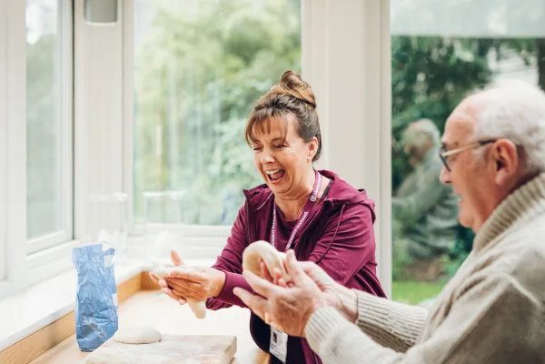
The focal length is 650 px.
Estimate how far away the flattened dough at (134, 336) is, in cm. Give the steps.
Edges: (113, 336), (162, 336)
True size: about 12.6 cm
Size in pixels = 162 - 113 = 49 px
Depth = focal length * true size / size in pixels = 650 * 12.6 / 49 = 167.1 cm
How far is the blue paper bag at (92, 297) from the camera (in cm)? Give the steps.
Edges: (91, 244), (96, 349)
True size: about 28.9 cm
Size in pixels = sqrt((96 - 91)^2 + (349 - 244)^2) = 105 px
Depth = focal length * true size / size in pixels = 650 * 28.9 / 105 = 178.9 cm
